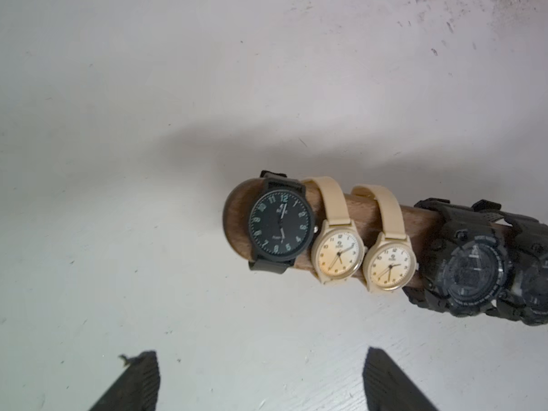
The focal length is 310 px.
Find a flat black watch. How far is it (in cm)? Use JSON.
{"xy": [280, 227], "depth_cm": 17.7}
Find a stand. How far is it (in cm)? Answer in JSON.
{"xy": [360, 212], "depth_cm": 19.1}
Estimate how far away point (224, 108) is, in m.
0.281
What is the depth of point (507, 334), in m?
0.289
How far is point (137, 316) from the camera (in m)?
0.238
